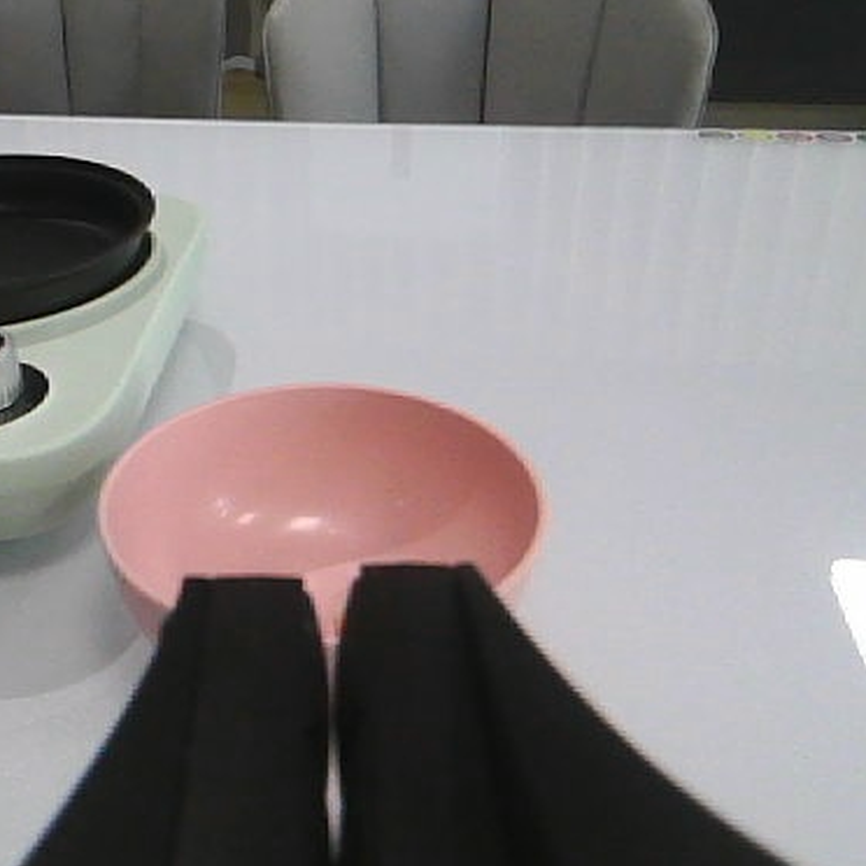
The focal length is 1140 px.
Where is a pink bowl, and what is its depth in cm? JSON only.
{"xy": [313, 483], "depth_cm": 39.8}
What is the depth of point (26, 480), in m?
0.37
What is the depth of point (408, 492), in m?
0.39
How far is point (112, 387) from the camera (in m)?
0.40
